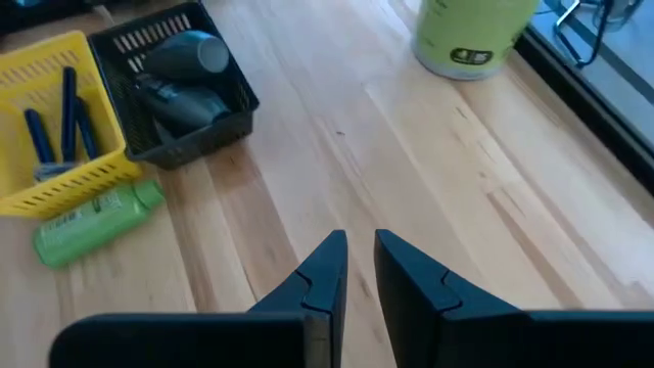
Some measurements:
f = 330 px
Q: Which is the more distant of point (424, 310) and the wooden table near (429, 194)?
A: The wooden table near (429, 194)
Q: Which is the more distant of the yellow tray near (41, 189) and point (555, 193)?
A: Point (555, 193)
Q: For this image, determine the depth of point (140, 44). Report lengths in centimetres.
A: 33.1 cm
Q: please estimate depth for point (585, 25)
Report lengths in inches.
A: 61.4 in
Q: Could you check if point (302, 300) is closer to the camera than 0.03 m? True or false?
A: False
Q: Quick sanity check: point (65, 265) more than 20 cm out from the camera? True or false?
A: True
